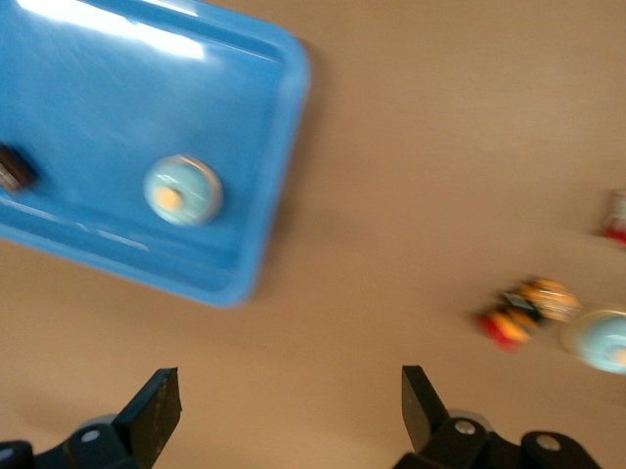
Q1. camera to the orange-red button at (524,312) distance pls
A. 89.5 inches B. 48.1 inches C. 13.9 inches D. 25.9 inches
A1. C

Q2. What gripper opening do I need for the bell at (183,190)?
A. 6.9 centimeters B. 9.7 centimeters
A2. A

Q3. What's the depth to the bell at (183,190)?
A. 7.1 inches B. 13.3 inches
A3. B

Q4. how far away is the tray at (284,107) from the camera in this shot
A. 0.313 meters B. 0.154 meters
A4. A

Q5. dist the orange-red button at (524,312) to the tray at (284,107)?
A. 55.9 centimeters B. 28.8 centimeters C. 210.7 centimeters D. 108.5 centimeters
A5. B

